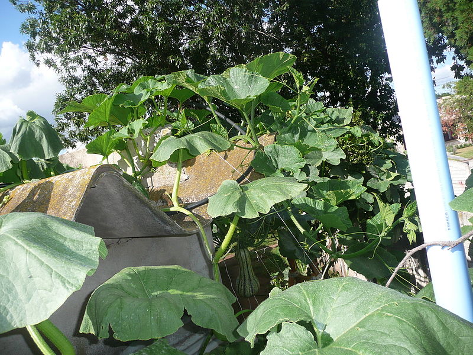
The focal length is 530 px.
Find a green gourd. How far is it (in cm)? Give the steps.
Pixel: (246, 274)
Opposite edges: (242, 248), (249, 296)
Size in pixels = √((249 - 242)² + (296 - 248)²) = 49 px
Real size ≈ 20.5 cm
Depth = focal length · real size / size in pixels = 530 · 20.5 / 49 = 221.7 cm
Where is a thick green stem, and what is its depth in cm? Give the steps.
Pixel: (224, 245)
Opposite edges: (215, 279), (236, 215)
Size in pixels = √((236 - 215)² + (279 - 215)²) = 67 px
Real size ≈ 21.3 cm
Depth = focal length · real size / size in pixels = 530 · 21.3 / 67 = 168.5 cm
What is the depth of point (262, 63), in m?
1.811
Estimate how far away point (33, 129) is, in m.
1.844
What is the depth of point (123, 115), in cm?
211.1
